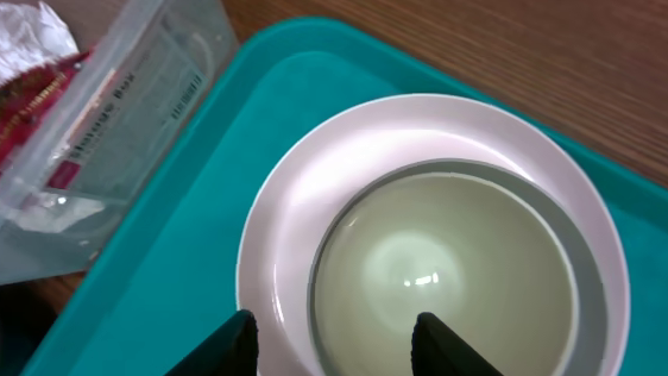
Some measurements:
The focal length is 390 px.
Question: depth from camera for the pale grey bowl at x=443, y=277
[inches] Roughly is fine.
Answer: Depth: 8in.

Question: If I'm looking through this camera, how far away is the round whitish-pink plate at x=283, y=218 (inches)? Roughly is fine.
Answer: It's about 8in away.

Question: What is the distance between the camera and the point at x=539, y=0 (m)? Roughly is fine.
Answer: The camera is 0.24m from the point at x=539, y=0.

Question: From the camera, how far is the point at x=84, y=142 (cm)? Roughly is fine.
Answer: Looks like 15cm.

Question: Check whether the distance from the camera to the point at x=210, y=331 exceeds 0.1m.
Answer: Yes.

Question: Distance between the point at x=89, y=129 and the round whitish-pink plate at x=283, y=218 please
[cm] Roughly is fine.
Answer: approx 10cm

